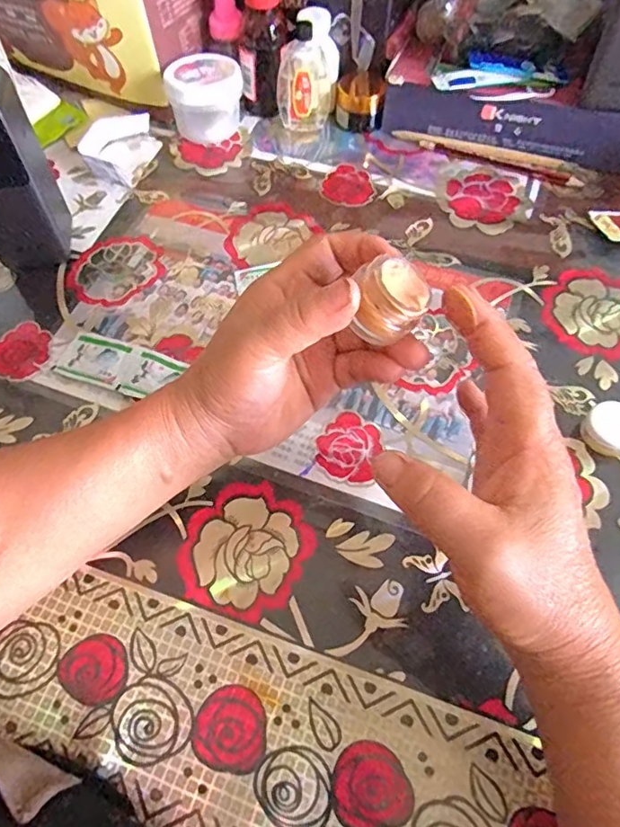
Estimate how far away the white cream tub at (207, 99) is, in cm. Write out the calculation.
Opposite edges: (205, 53), (206, 146)
True size: about 8.5 cm
Apparent size = sqrt((206 - 205)^2 + (146 - 53)^2) = 93 px
Focal length: about 550 px
Depth = focal length * true size / apparent size = 550 * 8.5 / 93 = 50.3 cm
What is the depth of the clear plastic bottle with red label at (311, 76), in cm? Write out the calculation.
Opposite edges: (316, 6), (299, 131)
True size: about 11.2 cm
Apparent size = sqrt((316 - 299)^2 + (131 - 6)^2) = 126 px
Depth = focal length * true size / apparent size = 550 * 11.2 / 126 = 48.9 cm
